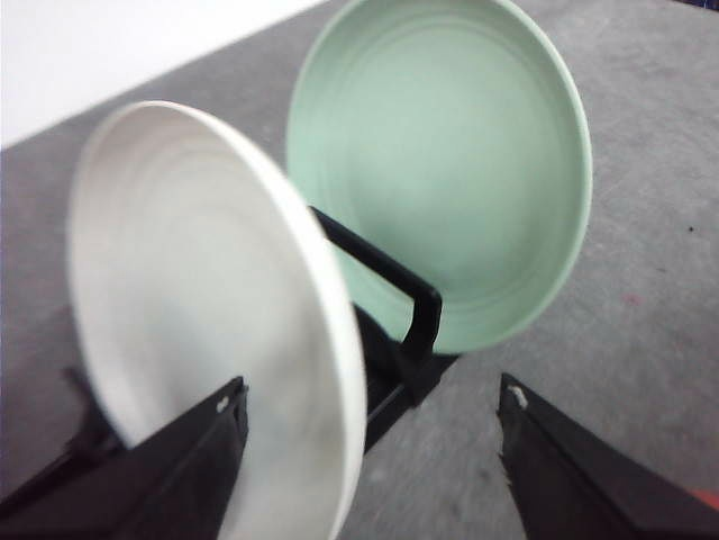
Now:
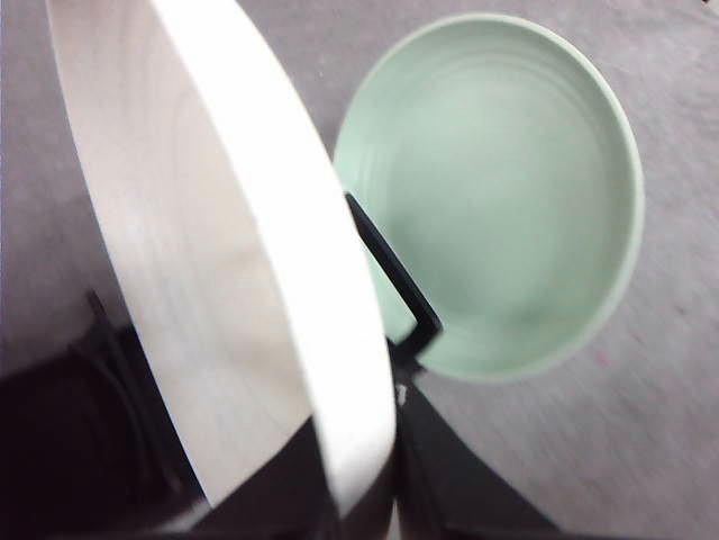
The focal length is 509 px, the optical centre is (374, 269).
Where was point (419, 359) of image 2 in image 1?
[433, 347]
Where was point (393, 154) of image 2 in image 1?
[344, 162]
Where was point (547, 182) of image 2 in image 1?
[491, 118]
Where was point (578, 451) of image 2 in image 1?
[643, 396]
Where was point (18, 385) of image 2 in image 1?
[26, 503]
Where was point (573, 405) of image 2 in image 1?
[619, 352]
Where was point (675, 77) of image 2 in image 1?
[597, 42]
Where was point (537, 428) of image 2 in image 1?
[590, 386]
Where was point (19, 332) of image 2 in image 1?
[21, 453]
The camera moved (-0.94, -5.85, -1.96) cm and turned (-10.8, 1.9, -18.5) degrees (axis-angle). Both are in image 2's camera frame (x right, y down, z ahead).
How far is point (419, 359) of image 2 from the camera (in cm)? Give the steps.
In image 1: (433, 347)
Lens distortion: small
Corrected for the turn = (433, 347) rotated by (10.8, -1.9, 18.5) degrees = (403, 264)
Shift in y = 264 - 359 = -95 px
Pixels from centre = 264 - 269 = -5 px
Depth = (focal length * move down - pixels from centre * move ahead) / shift = (509 * (-5.85) - (-5) * (-1.96)) / (-95) = (-2977.65 - 9.8) / (-95) = -2987.45 / (-95) = 31.4 cm
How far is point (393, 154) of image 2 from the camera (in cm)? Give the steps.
In image 1: (344, 162)
Lens distortion: small
Corrected for the turn = (344, 162) rotated by (10.8, -1.9, 18.5) degrees = (379, 51)
Shift in y = 51 - 154 = -103 px
Pixels from centre = 51 - 269 = -218 px
Depth = (focal length * move down - pixels from centre * move ahead) / shift = (509 * (-5.85) - (-218) * (-1.96)) / (-103) = (-2977.65 - 427.28) / (-103) = -3404.93 / (-103) = 33.1 cm
